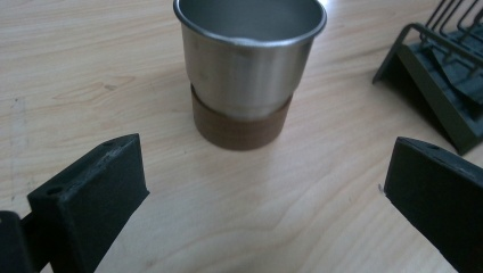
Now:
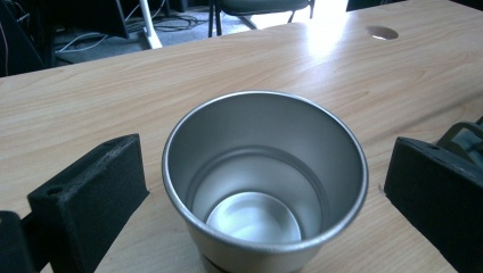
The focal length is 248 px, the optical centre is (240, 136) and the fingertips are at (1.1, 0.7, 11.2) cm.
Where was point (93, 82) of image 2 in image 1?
[89, 5]
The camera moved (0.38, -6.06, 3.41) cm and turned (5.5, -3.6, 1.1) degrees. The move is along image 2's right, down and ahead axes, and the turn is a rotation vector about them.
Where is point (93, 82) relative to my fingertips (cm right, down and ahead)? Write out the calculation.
Match in image 1: (89, 5)
Lens distortion: small
With the camera's turn undone = (89, 5) rotated by (-5.5, 3.6, -1.1) degrees = (113, 40)
Disparity in y = 40 - 82 = -42 px
Pixels from centre = 40 - 136 = -96 px
Depth = (focal length * move down - pixels from centre * move ahead) / disparity = (248 * (-6.06) - (-96) * 3.41) / (-42) = (-1502.88 - (-327.36)) / (-42) = -1175.52 / (-42) = 28.0 cm
Right of the camera ≈ -16.8 cm
Down from the camera ≈ -6.1 cm
Offset = (right, down, depth) - fingertips = (-16.8, -6.1, 28.0) - (1.1, 0.7, 11.2) = (-17.9, -6.8, 16.8) cm
If I closed now, would that point be between the fingertips? no
